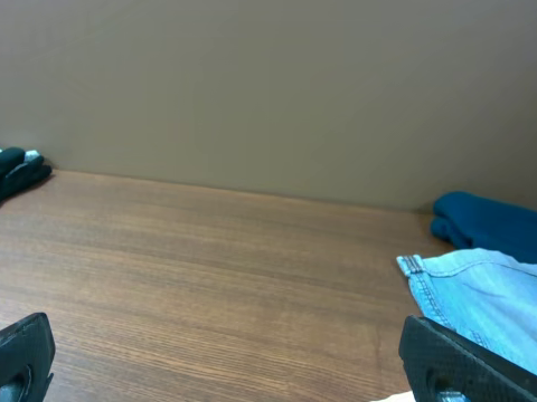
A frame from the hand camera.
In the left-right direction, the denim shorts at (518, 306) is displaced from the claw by 28 centimetres right.
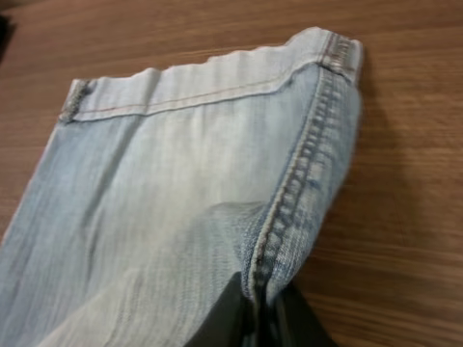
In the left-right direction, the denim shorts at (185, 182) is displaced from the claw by 4 centimetres left.
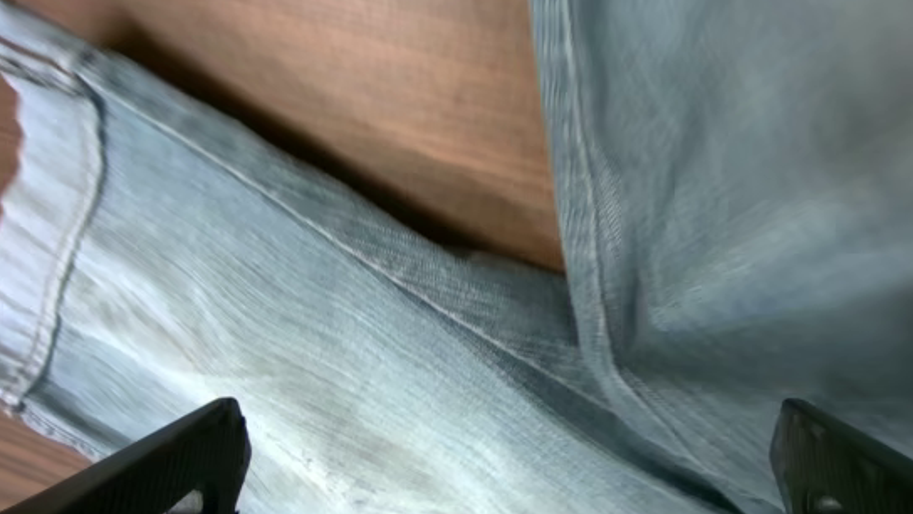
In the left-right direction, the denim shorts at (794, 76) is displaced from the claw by 8 centimetres right.
